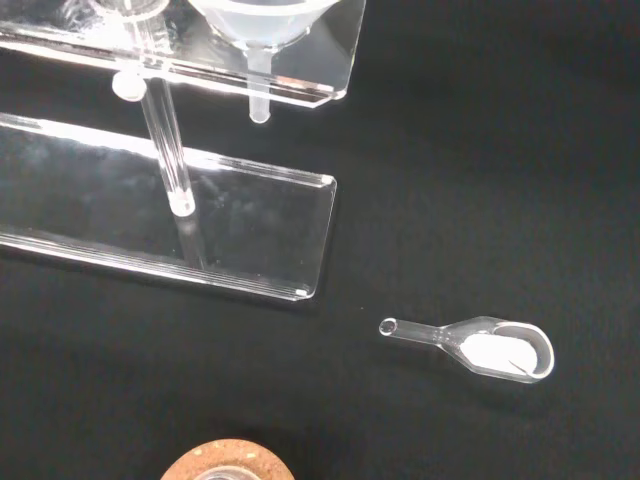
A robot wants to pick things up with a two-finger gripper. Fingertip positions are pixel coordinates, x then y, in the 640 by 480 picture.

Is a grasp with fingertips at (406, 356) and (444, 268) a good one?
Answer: No

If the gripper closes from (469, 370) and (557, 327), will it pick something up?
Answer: No

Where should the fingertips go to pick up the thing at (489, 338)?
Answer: [[478, 373], [497, 308]]

